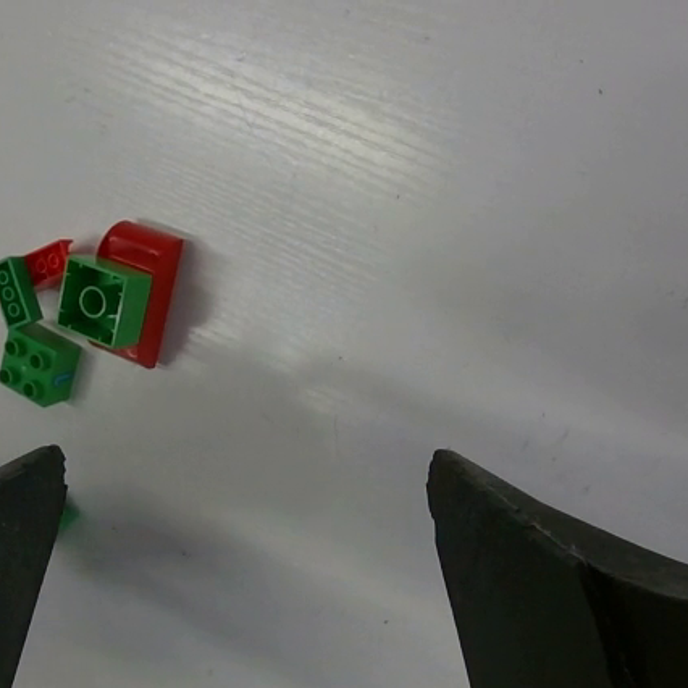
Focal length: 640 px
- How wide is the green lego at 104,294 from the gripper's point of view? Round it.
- 4 centimeters
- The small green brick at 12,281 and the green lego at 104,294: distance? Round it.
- 7 centimeters
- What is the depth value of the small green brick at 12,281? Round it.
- 30 centimeters
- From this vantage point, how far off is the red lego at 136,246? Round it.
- 28 centimeters
